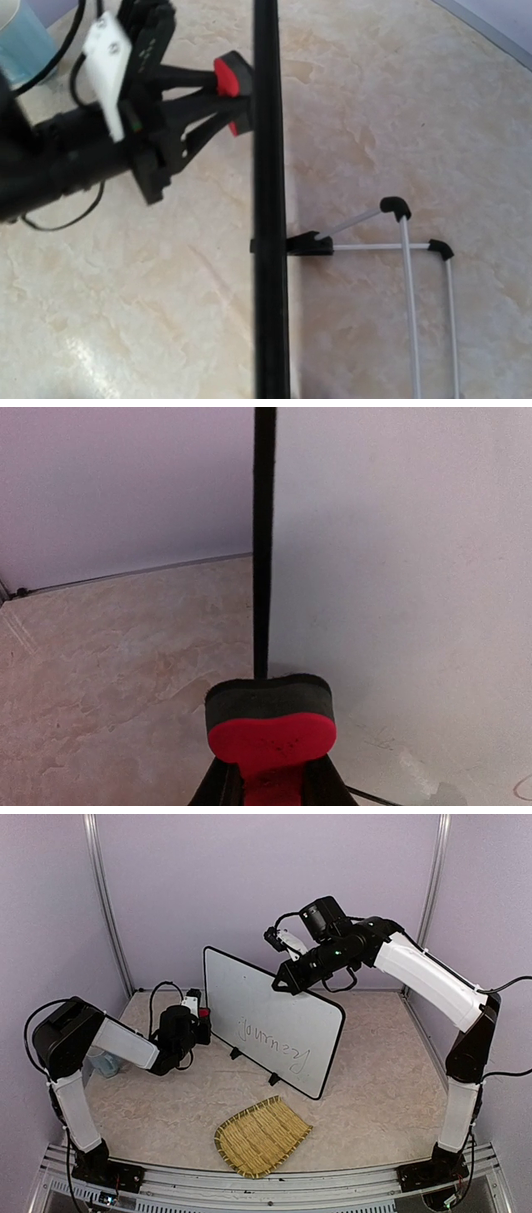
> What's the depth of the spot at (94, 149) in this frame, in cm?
28.0 cm
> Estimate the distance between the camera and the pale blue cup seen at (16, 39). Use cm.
44.7 cm
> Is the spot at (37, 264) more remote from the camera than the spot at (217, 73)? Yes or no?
yes
